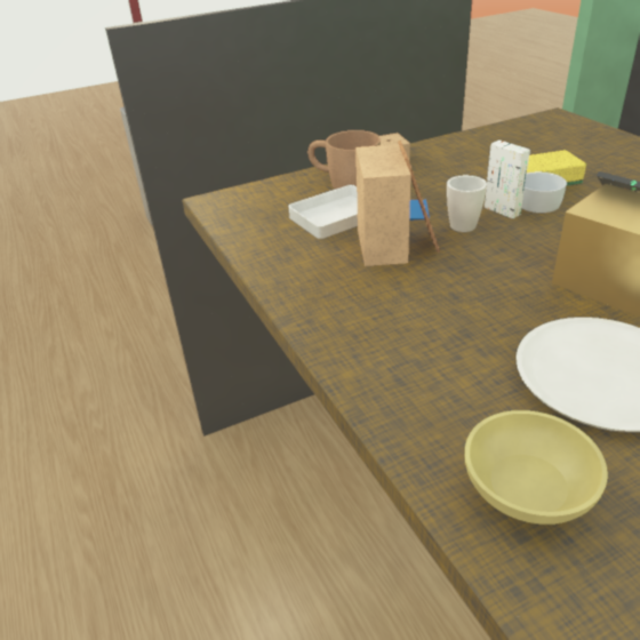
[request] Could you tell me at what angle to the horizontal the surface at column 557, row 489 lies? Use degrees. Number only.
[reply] 0
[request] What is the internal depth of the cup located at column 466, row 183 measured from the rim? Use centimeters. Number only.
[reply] 6.0
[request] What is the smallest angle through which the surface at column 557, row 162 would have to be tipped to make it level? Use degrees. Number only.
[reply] 2
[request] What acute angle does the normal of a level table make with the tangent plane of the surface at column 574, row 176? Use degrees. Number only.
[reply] 1
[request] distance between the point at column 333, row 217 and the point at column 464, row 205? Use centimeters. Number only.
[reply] 19.7
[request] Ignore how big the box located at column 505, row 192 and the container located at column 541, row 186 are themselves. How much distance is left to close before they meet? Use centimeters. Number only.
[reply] 1.6
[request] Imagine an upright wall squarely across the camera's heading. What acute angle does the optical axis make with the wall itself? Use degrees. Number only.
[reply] 54
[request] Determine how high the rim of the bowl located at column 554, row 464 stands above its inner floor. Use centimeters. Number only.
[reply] 3.0
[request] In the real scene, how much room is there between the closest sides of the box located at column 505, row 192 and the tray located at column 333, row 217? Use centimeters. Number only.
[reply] 15.1
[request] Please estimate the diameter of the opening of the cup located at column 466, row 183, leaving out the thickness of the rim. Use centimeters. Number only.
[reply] 4.8
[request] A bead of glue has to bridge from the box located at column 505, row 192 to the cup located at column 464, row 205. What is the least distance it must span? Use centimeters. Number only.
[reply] 4.0
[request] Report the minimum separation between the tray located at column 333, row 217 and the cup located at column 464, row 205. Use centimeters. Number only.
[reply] 9.6
